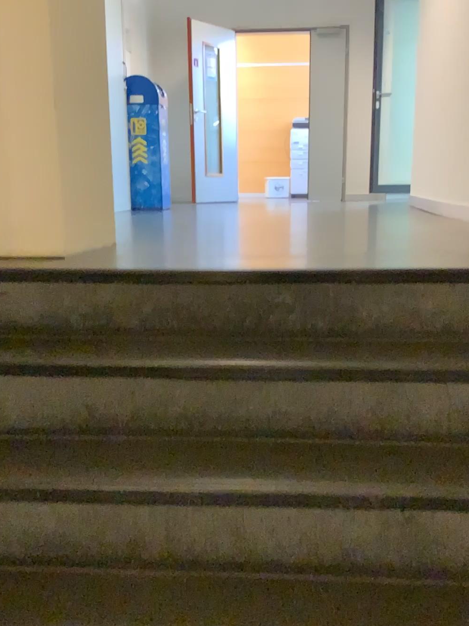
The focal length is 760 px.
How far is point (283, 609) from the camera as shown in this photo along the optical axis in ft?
4.04

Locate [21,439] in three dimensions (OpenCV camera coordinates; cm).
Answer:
(-44, 26, 157)

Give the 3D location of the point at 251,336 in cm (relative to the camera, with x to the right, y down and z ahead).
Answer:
(4, 6, 181)

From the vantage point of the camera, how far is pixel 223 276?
6.06 feet

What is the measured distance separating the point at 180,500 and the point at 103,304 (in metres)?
0.66

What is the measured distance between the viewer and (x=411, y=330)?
70.3 inches

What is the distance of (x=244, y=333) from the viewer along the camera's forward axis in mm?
1817

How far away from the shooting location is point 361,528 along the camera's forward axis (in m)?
1.35

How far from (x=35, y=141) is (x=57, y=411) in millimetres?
831

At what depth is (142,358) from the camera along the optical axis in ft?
5.46

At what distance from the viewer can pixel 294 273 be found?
5.99 feet

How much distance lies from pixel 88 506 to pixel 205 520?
0.22 metres

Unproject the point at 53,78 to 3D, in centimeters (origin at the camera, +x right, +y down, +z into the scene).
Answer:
(-50, -65, 216)

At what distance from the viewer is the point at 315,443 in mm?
1529

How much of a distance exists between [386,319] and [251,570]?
73cm

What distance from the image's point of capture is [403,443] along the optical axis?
1.52 m
